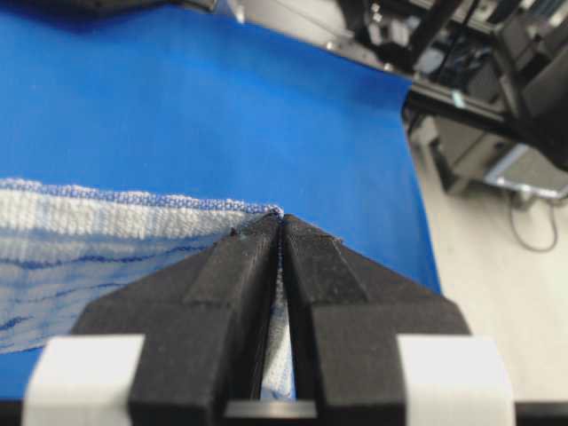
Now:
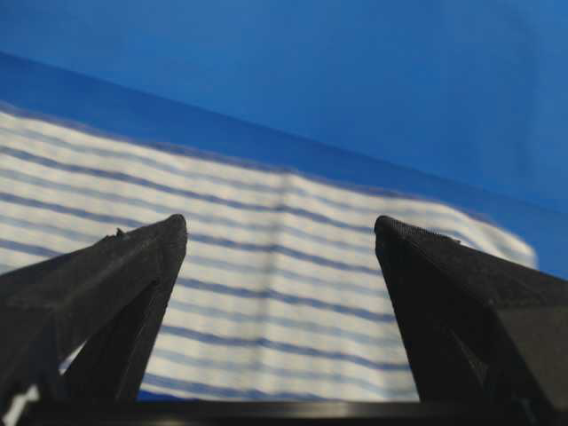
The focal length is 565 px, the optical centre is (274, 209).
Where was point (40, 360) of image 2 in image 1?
on the gripper
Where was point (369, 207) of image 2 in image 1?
out of view
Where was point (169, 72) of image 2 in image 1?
out of view
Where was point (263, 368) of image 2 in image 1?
out of view
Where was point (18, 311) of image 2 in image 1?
on the gripper
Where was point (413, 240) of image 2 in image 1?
on the gripper
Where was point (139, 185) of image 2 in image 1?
out of view
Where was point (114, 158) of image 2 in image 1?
out of view
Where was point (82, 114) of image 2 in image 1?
out of view
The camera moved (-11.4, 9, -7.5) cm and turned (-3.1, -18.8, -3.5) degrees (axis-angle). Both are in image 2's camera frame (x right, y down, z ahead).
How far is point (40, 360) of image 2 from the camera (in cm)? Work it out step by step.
Match in image 1: it moves with the camera, so can't triangulate
Depth ~ 8.9 cm
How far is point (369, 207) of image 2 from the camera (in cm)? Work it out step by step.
Match in image 1: out of view, so can't triangulate
Depth ~ 33.6 cm
